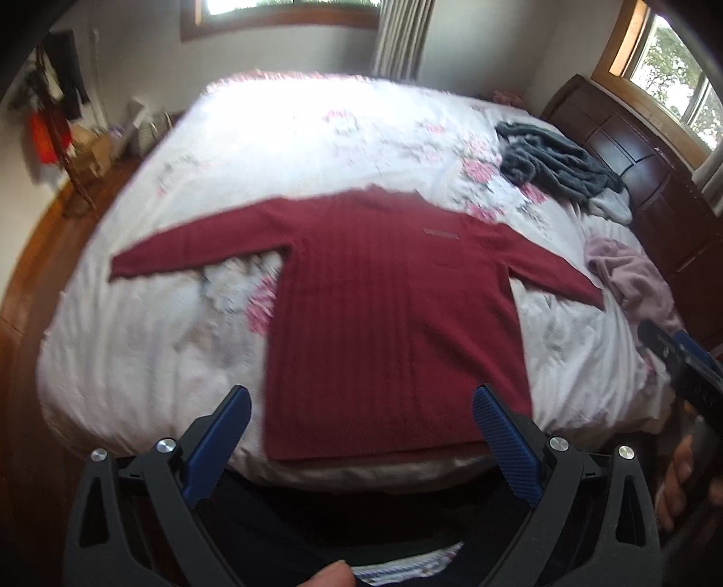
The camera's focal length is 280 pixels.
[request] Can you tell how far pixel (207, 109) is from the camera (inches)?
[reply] 31.9
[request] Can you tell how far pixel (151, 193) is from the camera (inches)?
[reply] 21.8
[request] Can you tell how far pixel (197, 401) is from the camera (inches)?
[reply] 13.8
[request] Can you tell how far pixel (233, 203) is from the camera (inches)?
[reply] 22.0
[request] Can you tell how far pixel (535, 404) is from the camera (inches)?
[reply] 16.8
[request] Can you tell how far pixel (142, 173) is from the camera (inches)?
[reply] 23.9
